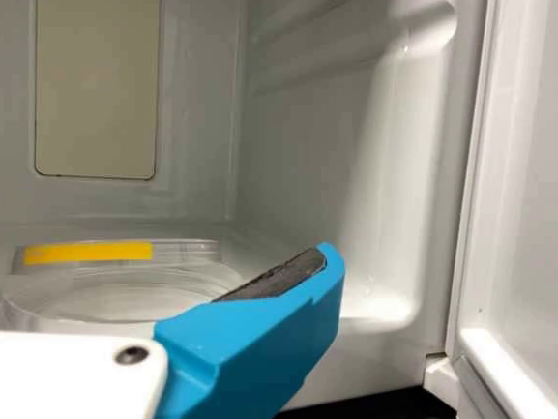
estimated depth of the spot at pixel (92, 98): 15 in
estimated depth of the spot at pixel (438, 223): 8 in
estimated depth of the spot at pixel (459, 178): 8 in
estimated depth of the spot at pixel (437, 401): 8 in
